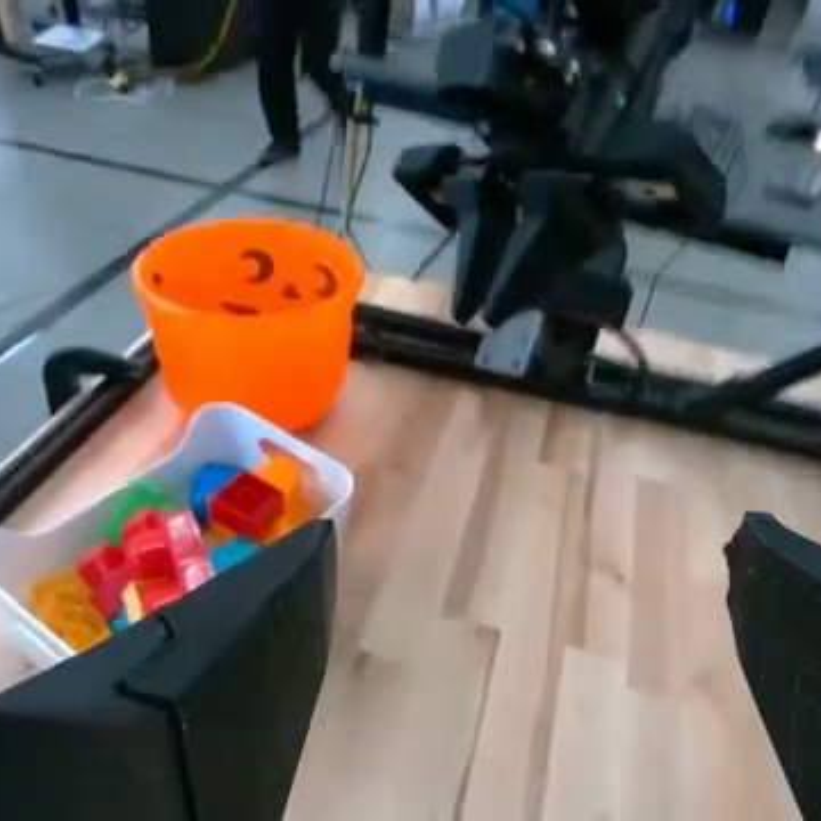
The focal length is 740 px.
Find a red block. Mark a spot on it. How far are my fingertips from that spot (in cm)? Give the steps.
Where the fingertips would meet: pixel (531, 547), depth ≈ 11.0 cm
Red block: pixel (245, 505), depth ≈ 44.7 cm
Ahead = object depth - fingertip depth = 44.7 - 11.0 = 33.7 cm
Right of the fingertips ≈ -14.1 cm
Down from the fingertips ≈ 3.4 cm
Distance = sqrt(ahead^2 + right^2 + down^2) = sqrt(33.7^2 + (-14.1)^2 + 3.4^2) = 36.7 cm
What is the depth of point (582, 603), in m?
0.532
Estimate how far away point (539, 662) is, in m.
0.487
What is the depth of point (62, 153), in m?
3.180
